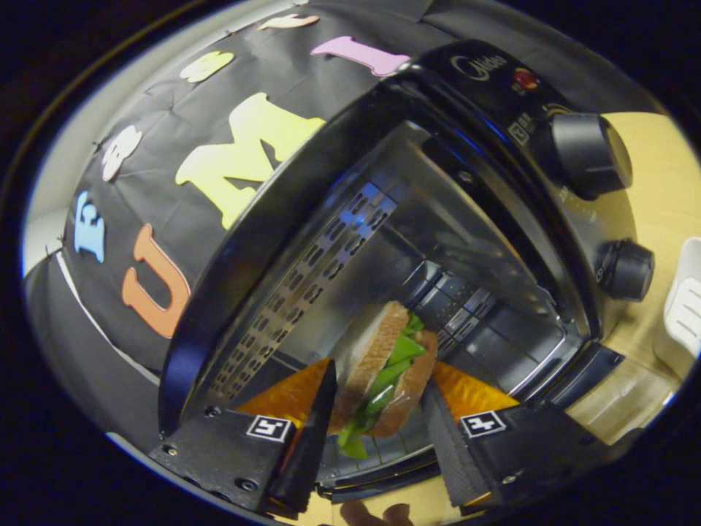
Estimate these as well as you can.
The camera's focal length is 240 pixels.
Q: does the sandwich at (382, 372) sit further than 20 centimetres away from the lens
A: No.
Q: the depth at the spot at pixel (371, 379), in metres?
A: Approximately 0.105 metres.
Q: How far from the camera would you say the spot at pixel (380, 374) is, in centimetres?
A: I'd say 10.6 centimetres.
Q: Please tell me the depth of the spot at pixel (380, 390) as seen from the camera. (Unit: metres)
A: That's 0.104 metres.
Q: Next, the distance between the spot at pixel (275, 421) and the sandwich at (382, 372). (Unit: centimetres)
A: That's roughly 6.1 centimetres.
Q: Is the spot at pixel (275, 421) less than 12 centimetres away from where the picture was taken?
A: Yes.
